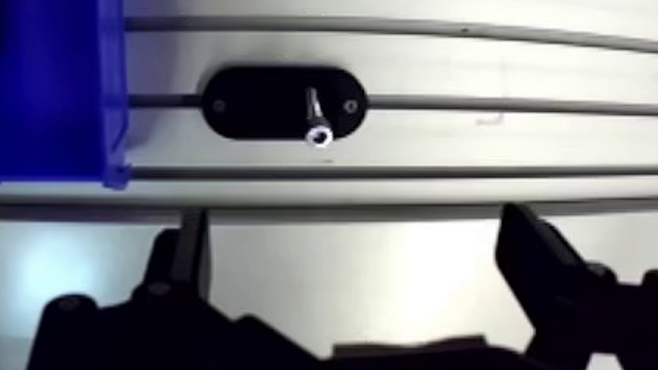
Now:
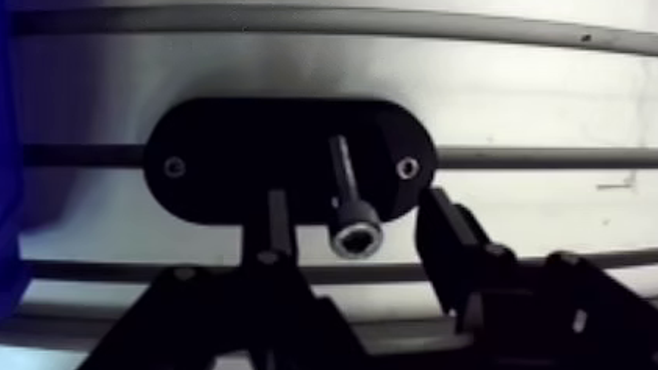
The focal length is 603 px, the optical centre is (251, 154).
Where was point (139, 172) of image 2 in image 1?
[199, 109]
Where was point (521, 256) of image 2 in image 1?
[424, 165]
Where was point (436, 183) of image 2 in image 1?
[368, 117]
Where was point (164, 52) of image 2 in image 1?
[214, 41]
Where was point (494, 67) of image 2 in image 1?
[403, 49]
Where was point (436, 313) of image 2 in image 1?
[375, 202]
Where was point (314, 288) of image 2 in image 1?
[300, 182]
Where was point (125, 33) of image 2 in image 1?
[190, 31]
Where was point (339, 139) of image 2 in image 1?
[311, 89]
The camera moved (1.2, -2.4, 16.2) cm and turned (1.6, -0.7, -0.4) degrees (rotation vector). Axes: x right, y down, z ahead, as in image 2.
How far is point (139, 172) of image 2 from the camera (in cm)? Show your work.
Same point in image 1: (199, 109)
Lens distortion: small
With the camera's turn undone = (199, 109) rotated by (-1.6, 0.7, 0.4) degrees = (207, 126)
Parallax in x = 207 - 139 = 68 px
Pixels from centre = 207 - 251 = -44 px
Depth = (focal length · move right - pixels from centre · move ahead) / parallax = (603 · 1.2 - (-44) · 16.2) / 68 = (723.6 - (-712.8)) / 68 = 1436.4 / 68 = 21.1 cm
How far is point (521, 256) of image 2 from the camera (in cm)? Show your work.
Same point in image 1: (424, 165)
Lens distortion: too large to triangulate
Depth by eye ≈ 23.5 cm
